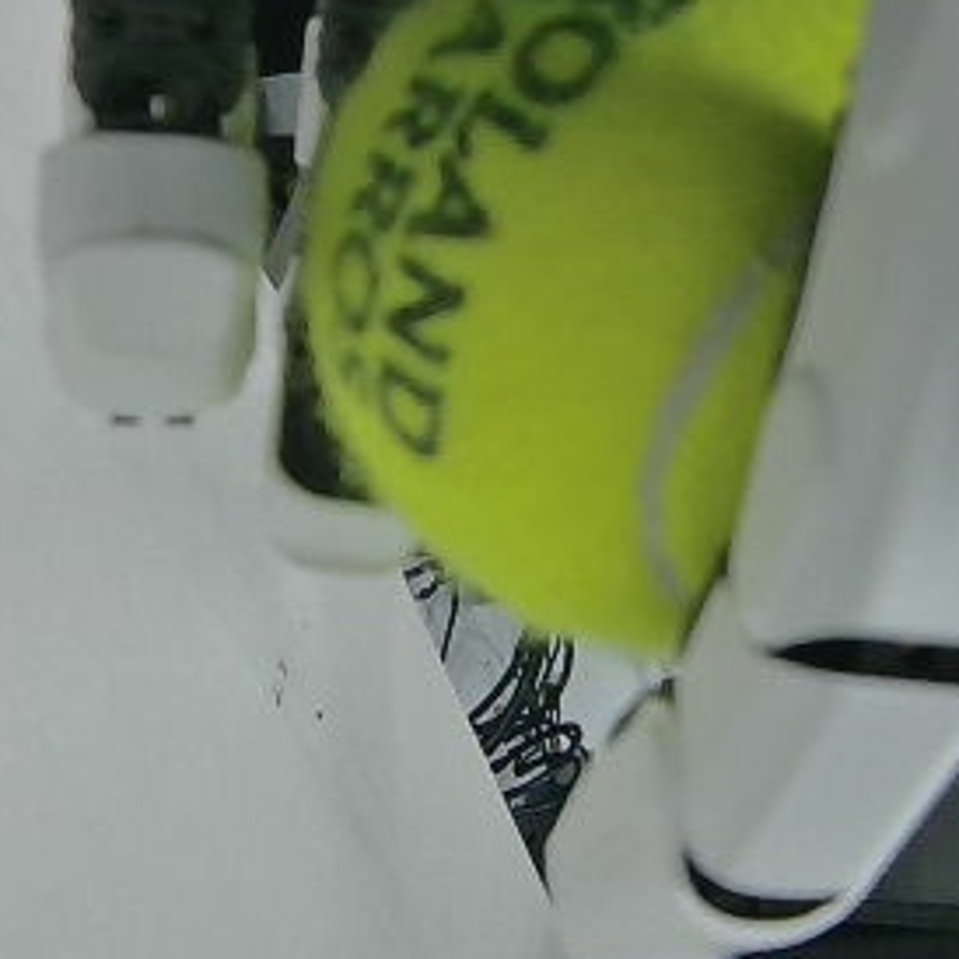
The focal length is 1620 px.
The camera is 285 mm above the table.
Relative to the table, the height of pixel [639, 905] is 255 mm.
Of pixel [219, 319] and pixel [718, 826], pixel [718, 826] is higher.
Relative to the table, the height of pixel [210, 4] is 230 mm.
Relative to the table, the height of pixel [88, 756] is 0 mm.
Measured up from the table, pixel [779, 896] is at 266 mm.
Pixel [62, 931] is 0 mm above the table.
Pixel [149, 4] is 226 mm above the table.
